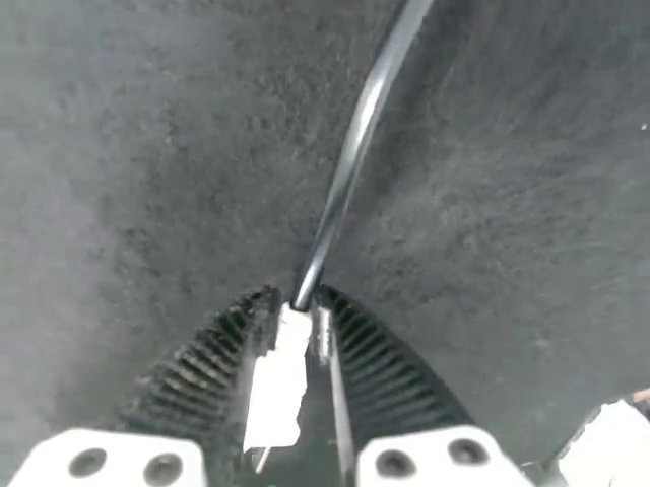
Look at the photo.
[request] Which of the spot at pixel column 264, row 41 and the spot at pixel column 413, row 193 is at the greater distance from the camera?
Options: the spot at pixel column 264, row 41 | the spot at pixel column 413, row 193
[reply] the spot at pixel column 413, row 193
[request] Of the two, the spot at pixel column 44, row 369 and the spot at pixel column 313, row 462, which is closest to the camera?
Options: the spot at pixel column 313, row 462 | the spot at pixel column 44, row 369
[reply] the spot at pixel column 44, row 369
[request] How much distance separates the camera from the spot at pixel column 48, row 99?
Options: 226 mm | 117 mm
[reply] 117 mm
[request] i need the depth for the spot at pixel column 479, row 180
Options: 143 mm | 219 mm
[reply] 143 mm
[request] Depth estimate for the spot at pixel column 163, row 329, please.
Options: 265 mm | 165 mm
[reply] 165 mm
